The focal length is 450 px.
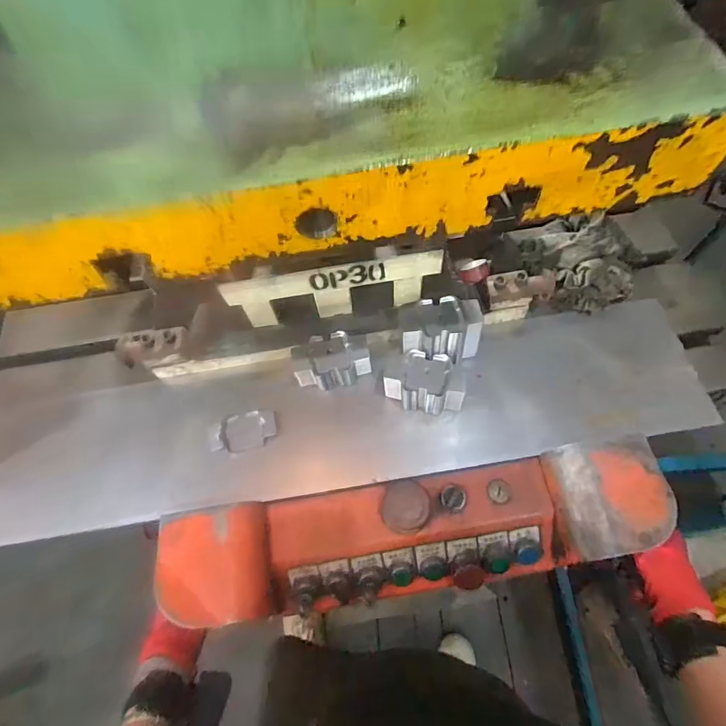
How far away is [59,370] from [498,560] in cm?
68.9

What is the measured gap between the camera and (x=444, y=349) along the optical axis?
59.0 centimetres

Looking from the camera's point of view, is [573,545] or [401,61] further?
[573,545]

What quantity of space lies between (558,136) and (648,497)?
41.5cm

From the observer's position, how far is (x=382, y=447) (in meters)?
0.643

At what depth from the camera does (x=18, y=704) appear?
123.1 cm

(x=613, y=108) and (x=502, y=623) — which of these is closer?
(x=613, y=108)

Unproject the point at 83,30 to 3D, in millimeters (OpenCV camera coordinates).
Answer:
(-171, -204, 275)

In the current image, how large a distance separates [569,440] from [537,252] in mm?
304

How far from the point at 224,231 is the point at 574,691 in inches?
54.66

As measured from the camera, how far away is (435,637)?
1.197m

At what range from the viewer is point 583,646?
3.765 feet

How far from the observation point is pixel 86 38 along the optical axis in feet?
0.914

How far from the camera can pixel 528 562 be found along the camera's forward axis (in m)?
0.559

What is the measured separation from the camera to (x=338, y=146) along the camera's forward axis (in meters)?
0.304

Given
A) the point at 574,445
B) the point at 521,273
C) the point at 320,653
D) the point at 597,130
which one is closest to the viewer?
the point at 597,130

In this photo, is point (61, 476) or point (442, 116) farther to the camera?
point (61, 476)

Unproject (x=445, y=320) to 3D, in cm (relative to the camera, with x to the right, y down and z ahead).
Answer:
(10.6, -5.4, 57.7)

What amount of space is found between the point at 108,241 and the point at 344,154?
0.581 feet

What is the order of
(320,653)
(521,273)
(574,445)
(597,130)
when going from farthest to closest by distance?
(521,273) → (574,445) → (320,653) → (597,130)

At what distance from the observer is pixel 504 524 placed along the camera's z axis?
1.816 feet

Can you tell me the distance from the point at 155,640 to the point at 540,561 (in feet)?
1.497

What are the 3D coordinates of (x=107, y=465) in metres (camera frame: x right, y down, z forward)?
(-0.386, 0.155, 0.679)
